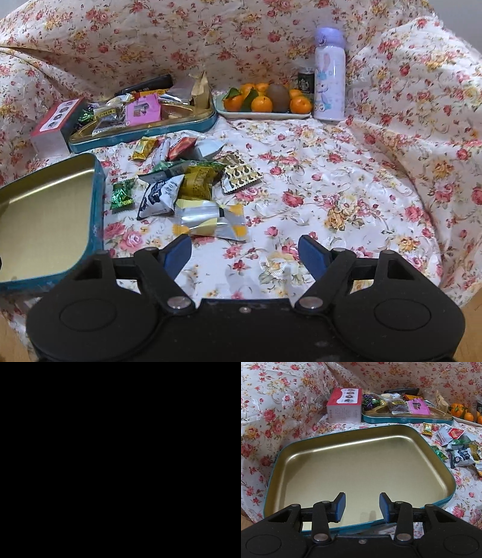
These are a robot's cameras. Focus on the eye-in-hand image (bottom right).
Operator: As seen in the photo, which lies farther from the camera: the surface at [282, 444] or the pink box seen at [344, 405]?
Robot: the pink box seen at [344, 405]
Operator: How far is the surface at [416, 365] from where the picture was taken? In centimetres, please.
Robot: approx. 39.1 cm
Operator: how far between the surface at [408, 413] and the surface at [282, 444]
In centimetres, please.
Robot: approx. 33.7 cm
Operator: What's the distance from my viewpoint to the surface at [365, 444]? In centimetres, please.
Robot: approx. 32.2 cm
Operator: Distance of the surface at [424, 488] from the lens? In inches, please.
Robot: approx. 9.0 in
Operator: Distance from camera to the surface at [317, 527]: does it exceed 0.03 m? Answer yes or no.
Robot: yes
